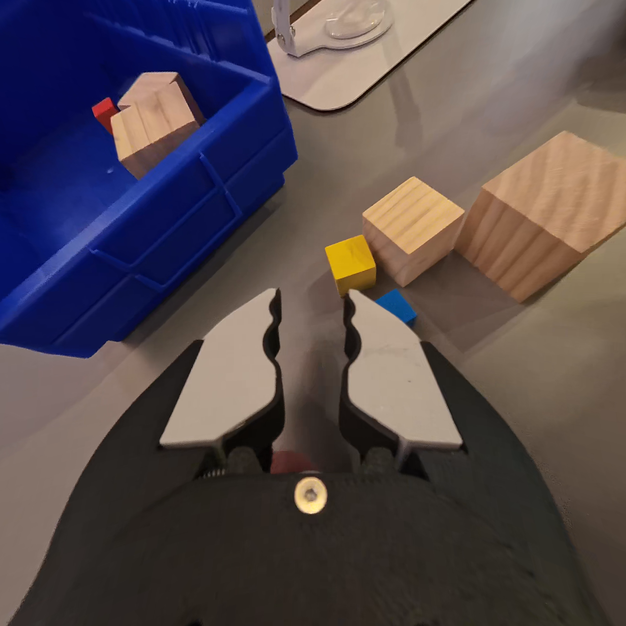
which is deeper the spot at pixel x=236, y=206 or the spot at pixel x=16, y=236 the spot at pixel x=16, y=236
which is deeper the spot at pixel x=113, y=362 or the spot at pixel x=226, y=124 the spot at pixel x=113, y=362
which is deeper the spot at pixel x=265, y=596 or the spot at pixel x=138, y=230 the spot at pixel x=138, y=230
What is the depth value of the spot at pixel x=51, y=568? 4.4 cm
